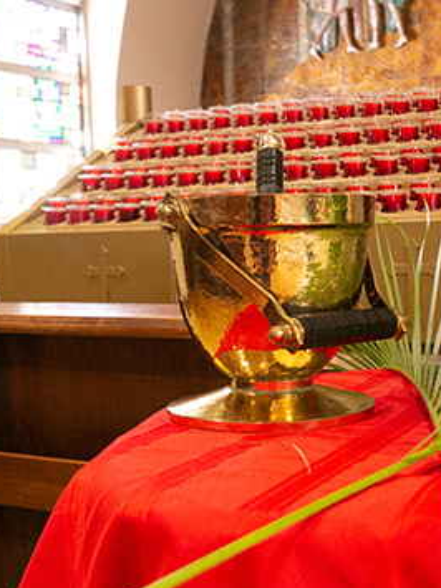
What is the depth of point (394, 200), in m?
3.574
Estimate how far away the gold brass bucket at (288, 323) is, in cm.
84.0
